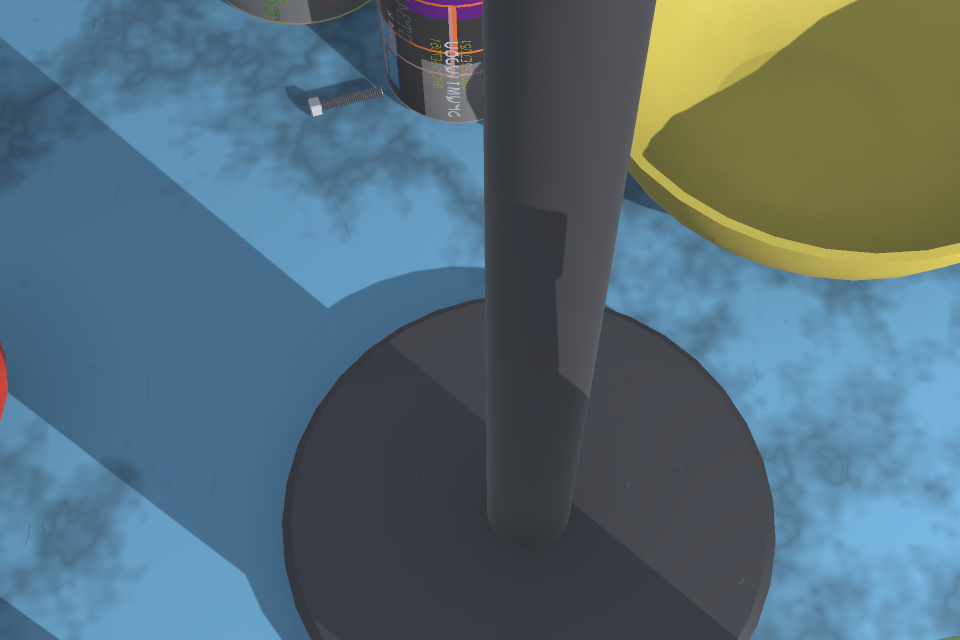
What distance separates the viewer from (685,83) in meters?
0.457

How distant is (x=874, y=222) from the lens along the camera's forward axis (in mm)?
432

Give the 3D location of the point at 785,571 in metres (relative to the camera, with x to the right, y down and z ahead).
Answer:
(0.089, 0.074, 0.386)

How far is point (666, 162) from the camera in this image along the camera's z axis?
1.427ft

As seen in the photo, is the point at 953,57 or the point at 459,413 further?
the point at 953,57

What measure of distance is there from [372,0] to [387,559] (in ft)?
0.703

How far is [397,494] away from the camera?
383mm

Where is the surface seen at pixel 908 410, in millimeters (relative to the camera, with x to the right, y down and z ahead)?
(133, 28, 409)

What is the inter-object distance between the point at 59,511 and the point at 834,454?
235mm

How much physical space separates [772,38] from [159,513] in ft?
0.866

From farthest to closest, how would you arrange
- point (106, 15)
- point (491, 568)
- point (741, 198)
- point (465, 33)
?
point (106, 15), point (741, 198), point (465, 33), point (491, 568)

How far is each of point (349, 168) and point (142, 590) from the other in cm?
15.5

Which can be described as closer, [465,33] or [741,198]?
[465,33]

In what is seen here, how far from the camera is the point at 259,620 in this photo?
381 mm

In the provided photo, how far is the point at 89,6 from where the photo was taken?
48.2 cm

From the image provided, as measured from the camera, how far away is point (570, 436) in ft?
1.000

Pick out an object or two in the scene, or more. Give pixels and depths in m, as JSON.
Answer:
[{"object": "bolt", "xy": [342, 100], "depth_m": 0.457}]

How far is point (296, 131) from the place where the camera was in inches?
17.99
